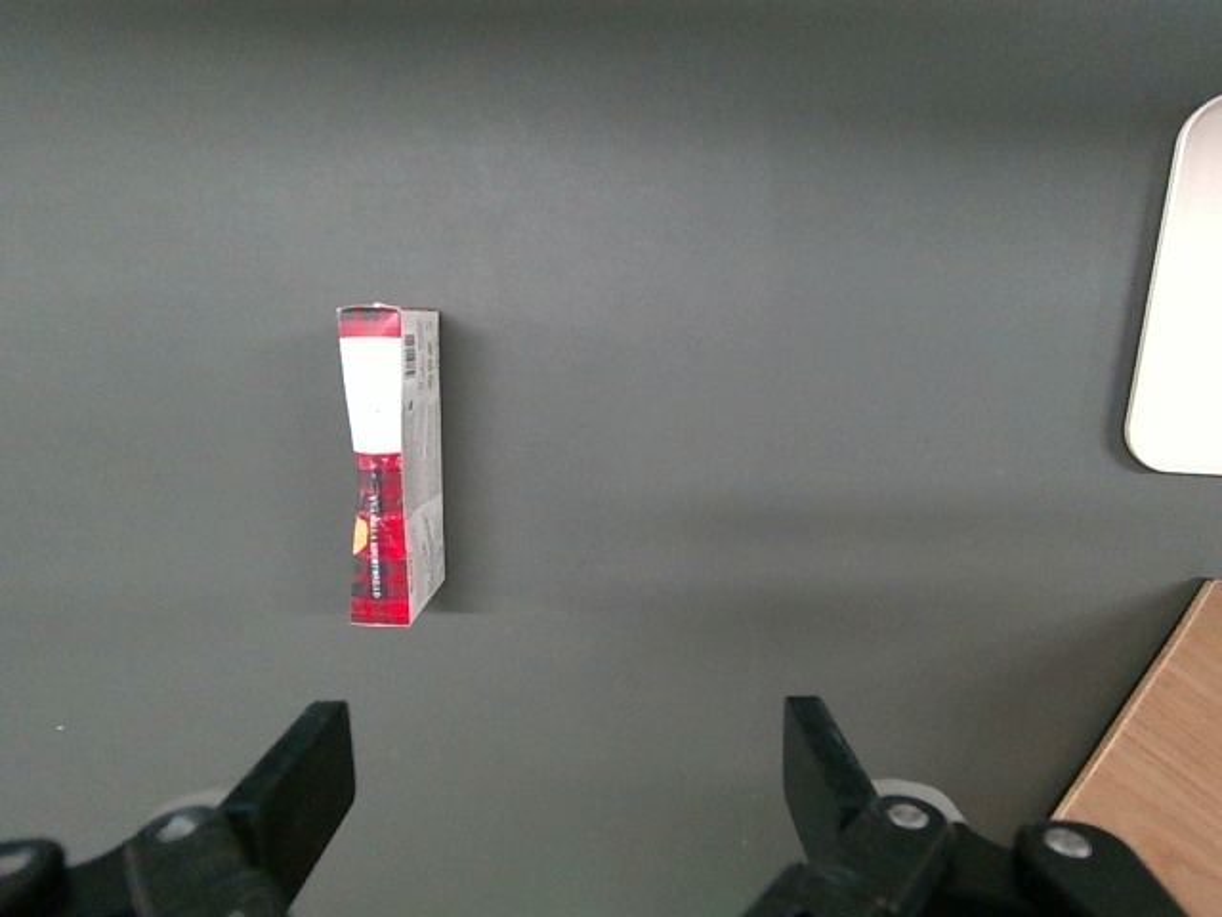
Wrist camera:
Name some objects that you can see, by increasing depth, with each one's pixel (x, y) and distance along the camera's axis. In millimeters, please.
1. red and white box: [390, 354]; 436 mm
2. brown wooden board: [1154, 780]; 506 mm
3. white plastic tray: [1175, 413]; 531 mm

